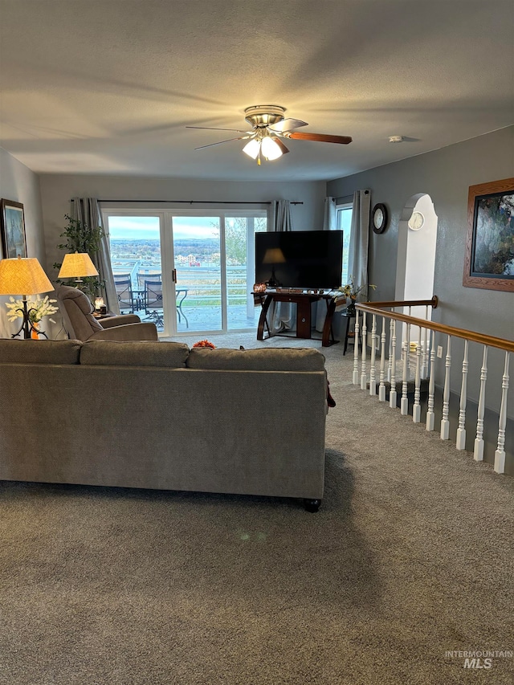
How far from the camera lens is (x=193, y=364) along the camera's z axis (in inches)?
107

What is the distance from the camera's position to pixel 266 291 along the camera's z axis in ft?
24.6

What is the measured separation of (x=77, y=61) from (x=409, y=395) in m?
4.14

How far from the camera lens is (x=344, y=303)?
707 centimetres

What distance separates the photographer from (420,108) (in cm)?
356

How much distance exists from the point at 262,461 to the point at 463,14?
7.47 feet

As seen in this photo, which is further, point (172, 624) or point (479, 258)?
point (479, 258)

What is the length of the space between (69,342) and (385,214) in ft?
15.5

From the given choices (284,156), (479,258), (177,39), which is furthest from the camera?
(284,156)

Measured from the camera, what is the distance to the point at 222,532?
2.56 m

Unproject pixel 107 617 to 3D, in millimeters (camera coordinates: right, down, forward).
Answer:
(-595, 1092, 1980)

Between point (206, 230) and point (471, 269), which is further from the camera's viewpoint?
point (206, 230)

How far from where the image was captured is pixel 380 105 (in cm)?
347

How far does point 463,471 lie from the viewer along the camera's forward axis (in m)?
3.22

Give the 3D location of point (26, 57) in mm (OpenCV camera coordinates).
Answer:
(-1188, -1467, 2564)

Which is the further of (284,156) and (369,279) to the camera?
(369,279)

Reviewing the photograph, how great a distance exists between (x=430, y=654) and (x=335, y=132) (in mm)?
3933

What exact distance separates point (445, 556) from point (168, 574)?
4.23 feet

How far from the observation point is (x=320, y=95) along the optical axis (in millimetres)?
3227

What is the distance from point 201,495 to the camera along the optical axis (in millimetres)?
2928

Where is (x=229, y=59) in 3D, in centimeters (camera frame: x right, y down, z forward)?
(-14, -147, 259)

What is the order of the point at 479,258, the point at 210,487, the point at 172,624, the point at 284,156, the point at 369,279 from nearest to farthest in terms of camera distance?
the point at 172,624 → the point at 210,487 → the point at 479,258 → the point at 284,156 → the point at 369,279

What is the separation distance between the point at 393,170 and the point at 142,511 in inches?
199
